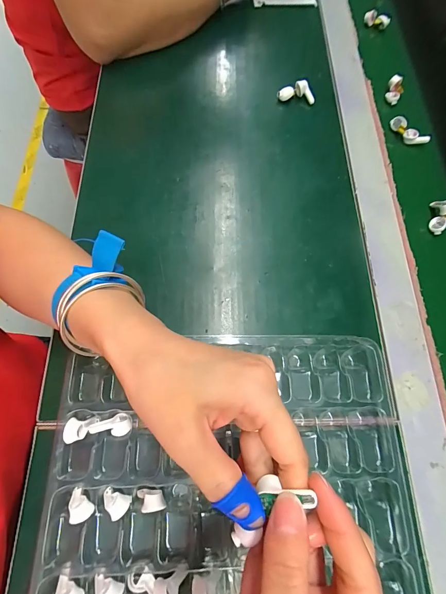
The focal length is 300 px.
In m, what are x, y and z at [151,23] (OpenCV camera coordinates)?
(-0.086, -0.328, 0.358)

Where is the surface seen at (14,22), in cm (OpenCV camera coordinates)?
(-33.0, -43.4, 47.2)

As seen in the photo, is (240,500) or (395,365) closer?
(240,500)

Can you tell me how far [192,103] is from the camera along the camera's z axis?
368 mm

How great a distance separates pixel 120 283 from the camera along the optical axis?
0.211 metres

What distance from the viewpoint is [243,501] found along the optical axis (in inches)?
5.27

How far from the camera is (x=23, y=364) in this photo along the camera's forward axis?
0.314 metres

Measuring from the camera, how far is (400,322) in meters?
0.285

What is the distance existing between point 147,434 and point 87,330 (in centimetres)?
10.3

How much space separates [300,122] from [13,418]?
421 millimetres

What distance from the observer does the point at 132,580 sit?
19.9cm

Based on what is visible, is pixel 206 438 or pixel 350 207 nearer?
pixel 206 438

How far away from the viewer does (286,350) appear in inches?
9.76

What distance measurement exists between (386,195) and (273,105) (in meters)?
0.183

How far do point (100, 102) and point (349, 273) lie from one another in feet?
1.329

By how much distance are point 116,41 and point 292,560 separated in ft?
1.621

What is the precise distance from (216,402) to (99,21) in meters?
0.421

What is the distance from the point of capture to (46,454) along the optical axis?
0.773 ft

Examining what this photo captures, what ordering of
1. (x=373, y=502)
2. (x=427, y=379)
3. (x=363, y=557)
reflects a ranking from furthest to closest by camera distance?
(x=427, y=379) → (x=373, y=502) → (x=363, y=557)

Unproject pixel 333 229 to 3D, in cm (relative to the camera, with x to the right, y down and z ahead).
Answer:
(11.6, -7.0, 31.3)

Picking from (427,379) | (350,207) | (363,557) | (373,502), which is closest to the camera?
(363,557)

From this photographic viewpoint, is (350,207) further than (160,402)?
Yes

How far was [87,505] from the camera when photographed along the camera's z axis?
0.676 feet
